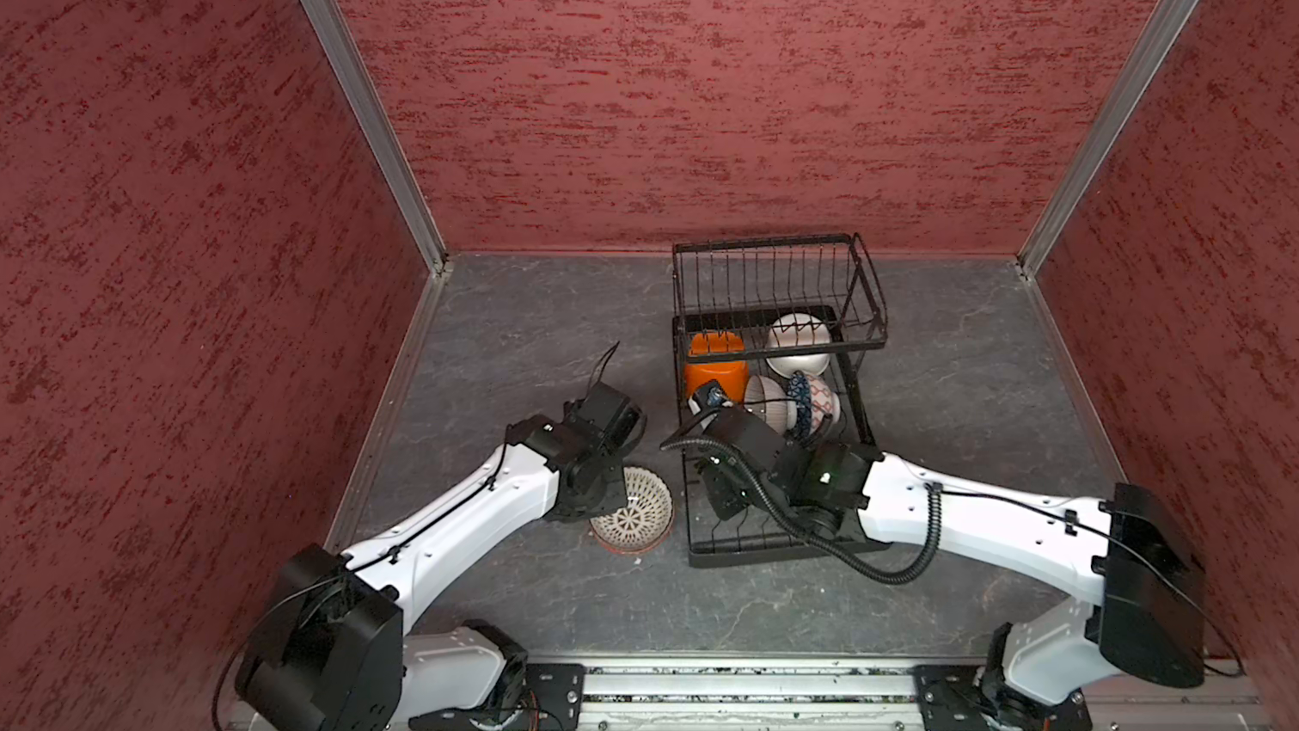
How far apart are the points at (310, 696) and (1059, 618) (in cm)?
59.9
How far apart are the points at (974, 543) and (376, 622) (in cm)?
44.0
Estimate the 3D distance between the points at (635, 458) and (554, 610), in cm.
23.5
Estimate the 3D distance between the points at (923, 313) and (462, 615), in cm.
89.2
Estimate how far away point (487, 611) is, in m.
0.813
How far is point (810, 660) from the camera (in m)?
0.783
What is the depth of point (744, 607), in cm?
82.4
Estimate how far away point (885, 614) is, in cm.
82.0
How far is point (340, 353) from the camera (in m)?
0.954
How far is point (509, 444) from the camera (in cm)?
58.2
